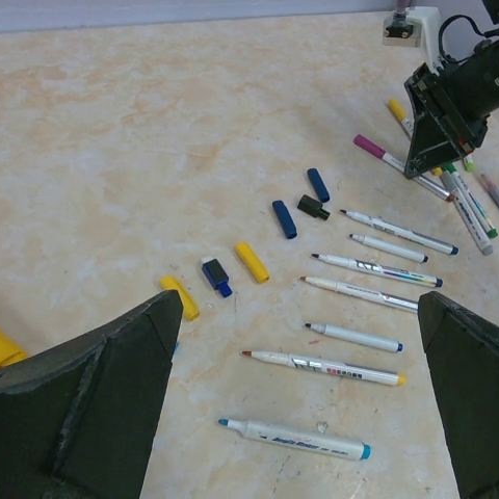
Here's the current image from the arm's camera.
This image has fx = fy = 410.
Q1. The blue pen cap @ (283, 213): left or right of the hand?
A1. left

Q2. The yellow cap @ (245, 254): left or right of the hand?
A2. left

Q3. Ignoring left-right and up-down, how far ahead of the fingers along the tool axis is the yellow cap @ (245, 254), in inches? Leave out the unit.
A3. 5.9

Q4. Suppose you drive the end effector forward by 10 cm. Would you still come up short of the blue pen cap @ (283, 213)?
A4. yes

